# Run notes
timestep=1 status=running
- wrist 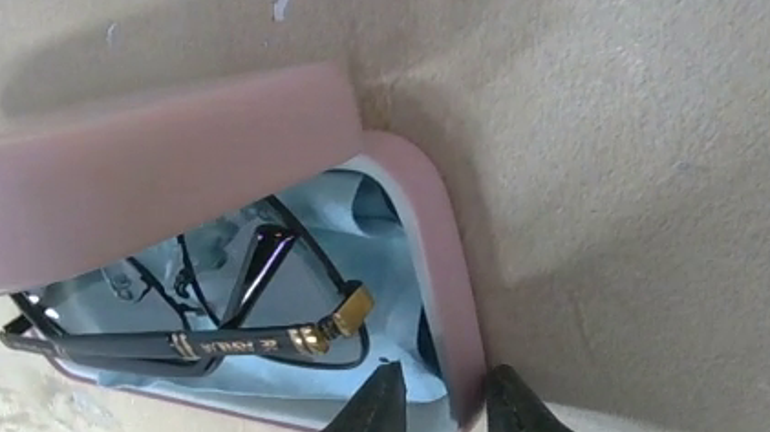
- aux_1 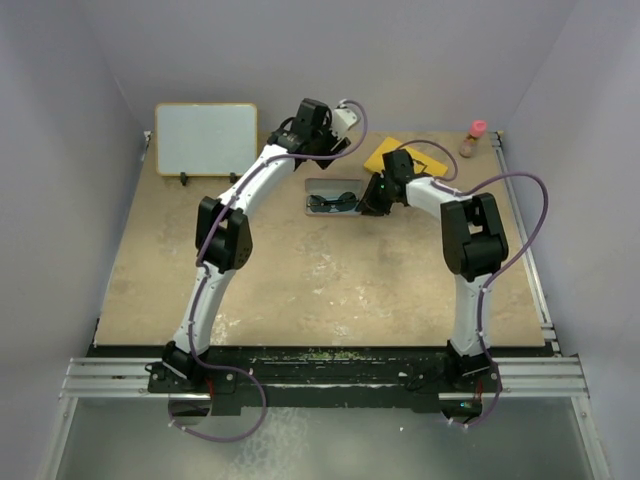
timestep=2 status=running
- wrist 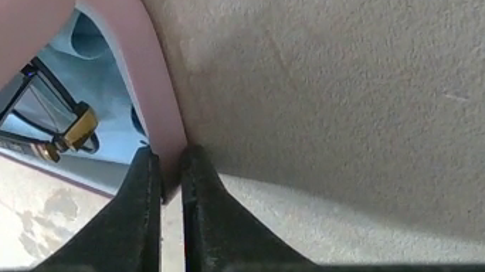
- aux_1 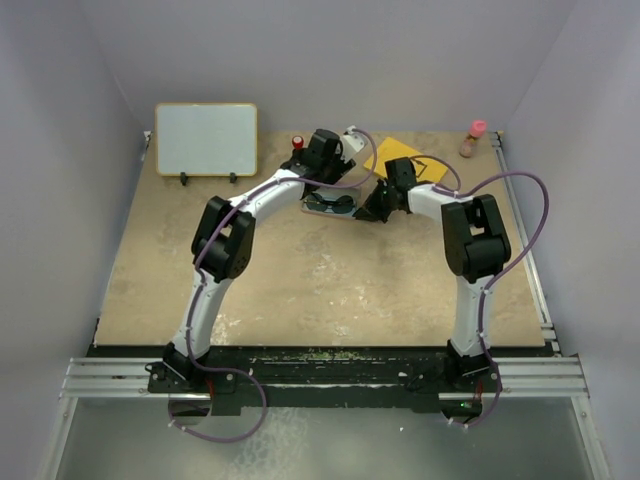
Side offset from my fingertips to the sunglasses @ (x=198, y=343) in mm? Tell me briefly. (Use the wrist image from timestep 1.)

For the sunglasses @ (x=198, y=343): 53 mm to the left.

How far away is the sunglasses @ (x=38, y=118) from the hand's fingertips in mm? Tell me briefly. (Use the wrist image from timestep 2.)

42 mm in a straight line.

